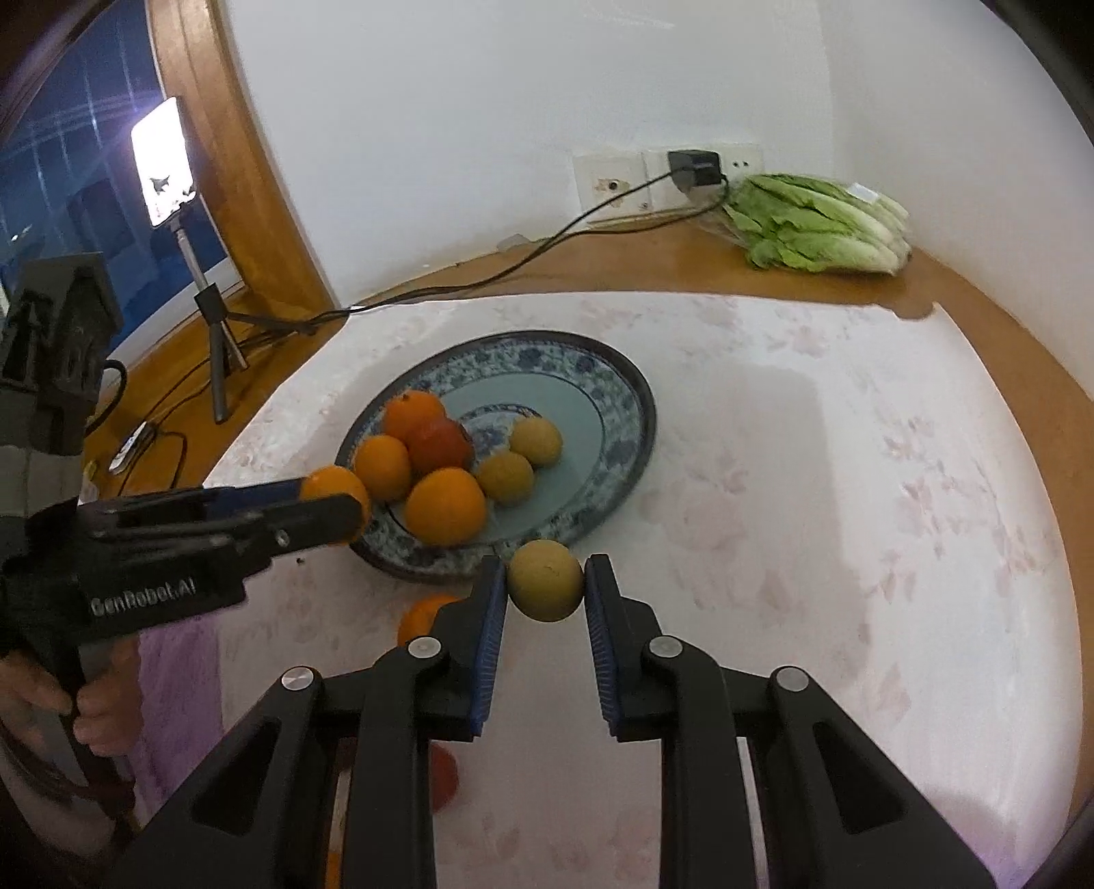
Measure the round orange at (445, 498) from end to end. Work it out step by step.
Real size ~ 3.3 cm
Edges: (445, 468), (445, 546)
Size in pixels = 546 - 468 = 78 px
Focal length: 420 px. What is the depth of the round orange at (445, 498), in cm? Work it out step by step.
Depth = focal length * real size / size in pixels = 420 * 3.3 / 78 = 17.8 cm
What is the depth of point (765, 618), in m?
0.136
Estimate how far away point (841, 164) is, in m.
0.392
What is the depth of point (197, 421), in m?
0.386
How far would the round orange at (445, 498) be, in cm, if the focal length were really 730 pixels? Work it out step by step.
Depth = focal length * real size / size in pixels = 730 * 3.3 / 78 = 30.9 cm
